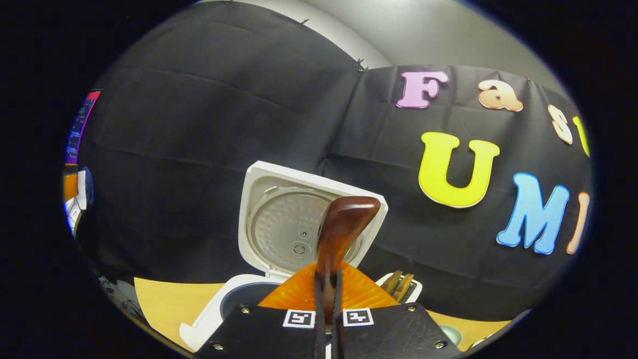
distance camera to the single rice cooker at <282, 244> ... 0.280 m
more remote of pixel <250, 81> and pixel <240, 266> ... pixel <240, 266>
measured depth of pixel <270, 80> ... 0.714 m
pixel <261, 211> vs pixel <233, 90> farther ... pixel <233, 90>
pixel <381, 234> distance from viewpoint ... 0.713 m
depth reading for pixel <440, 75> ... 0.628 m
